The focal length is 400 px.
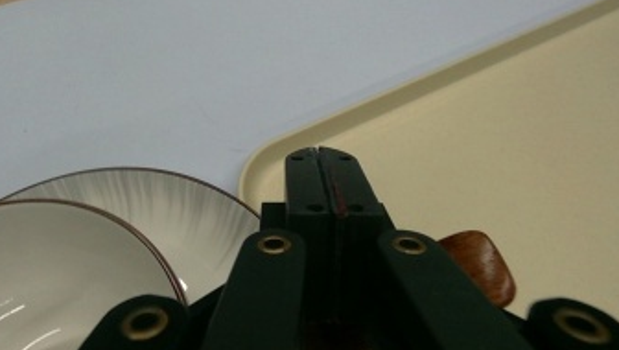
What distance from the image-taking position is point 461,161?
26.1cm

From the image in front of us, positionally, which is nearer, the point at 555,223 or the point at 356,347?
the point at 356,347

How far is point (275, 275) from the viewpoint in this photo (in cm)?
6.5

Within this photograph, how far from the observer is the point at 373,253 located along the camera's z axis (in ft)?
0.253

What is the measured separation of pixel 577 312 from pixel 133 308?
0.217 feet

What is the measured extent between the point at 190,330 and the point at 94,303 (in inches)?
6.12

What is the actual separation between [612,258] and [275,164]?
200 millimetres

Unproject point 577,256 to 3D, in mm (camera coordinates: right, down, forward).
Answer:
(150, 46, 238)

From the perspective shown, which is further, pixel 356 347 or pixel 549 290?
pixel 549 290

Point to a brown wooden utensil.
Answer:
(478, 260)

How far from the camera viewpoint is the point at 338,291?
8.5 centimetres

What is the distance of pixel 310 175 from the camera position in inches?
3.98

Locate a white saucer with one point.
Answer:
(172, 212)

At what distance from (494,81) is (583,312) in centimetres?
26.9

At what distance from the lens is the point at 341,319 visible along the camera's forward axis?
0.281ft

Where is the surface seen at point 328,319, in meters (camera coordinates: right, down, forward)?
(0.004, 0.031, 0.086)

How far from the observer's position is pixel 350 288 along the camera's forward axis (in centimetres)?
8.5

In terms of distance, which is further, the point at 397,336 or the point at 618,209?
the point at 618,209

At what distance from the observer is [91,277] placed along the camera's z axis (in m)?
0.186
